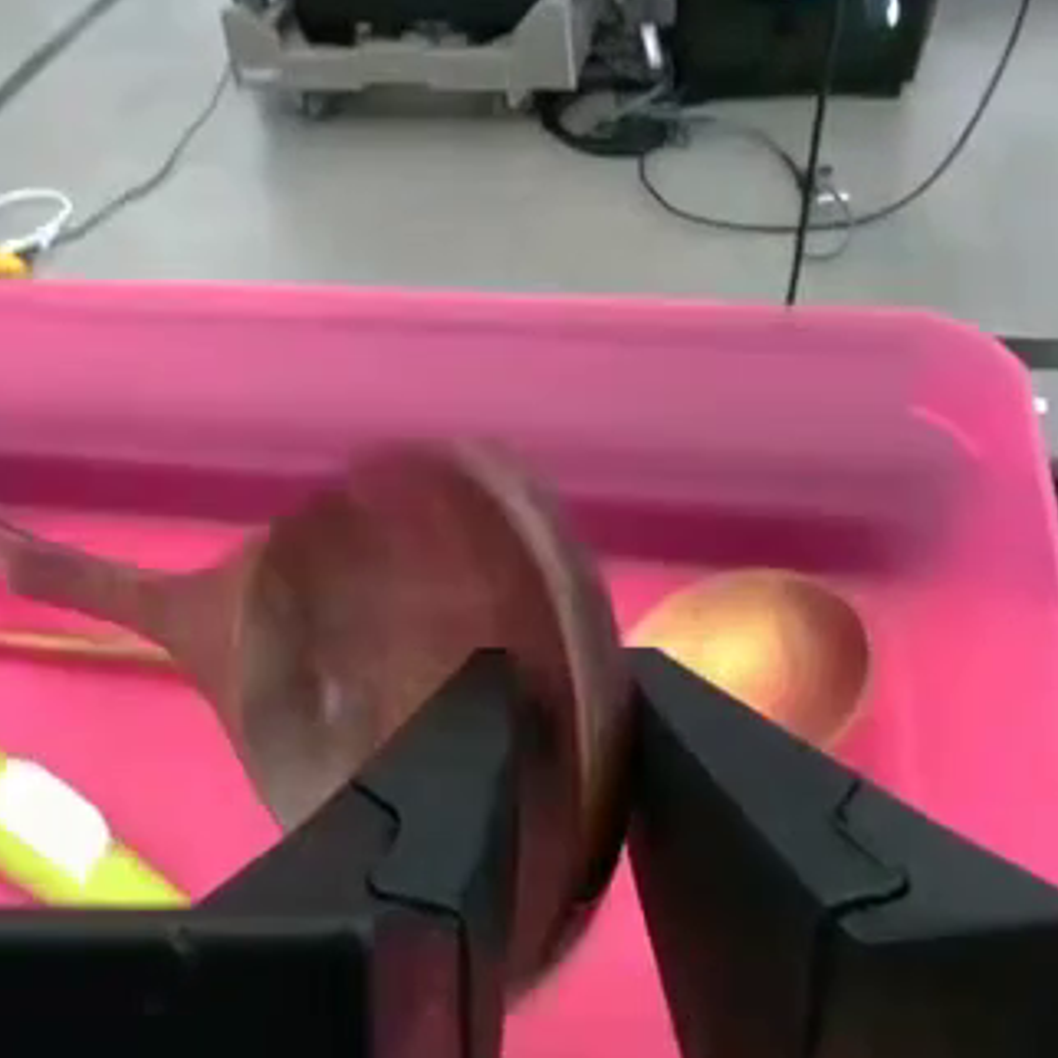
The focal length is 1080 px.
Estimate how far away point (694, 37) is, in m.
2.112
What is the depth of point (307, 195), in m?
2.077
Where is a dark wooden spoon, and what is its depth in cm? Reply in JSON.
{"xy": [386, 642], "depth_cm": 11.4}
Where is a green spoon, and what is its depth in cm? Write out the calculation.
Pixel: (27, 816)
Edge pixels: (1, 874), (70, 787)
Apparent size = √((70 − 1)² + (874 − 787)²) = 111 px
Physical size ≈ 2.0 cm
Distance from the camera = focal length × physical size ÷ apparent size = 1080 × 2.0 ÷ 111 = 19.5 cm
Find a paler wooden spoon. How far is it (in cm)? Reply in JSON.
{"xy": [757, 652], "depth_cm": 20.6}
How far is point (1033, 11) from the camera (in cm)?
225.5
